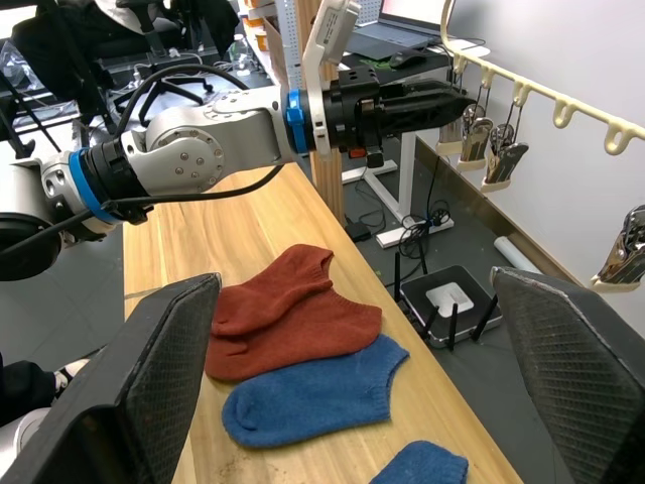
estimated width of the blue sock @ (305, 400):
2.6 inches
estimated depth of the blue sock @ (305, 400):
14.1 inches
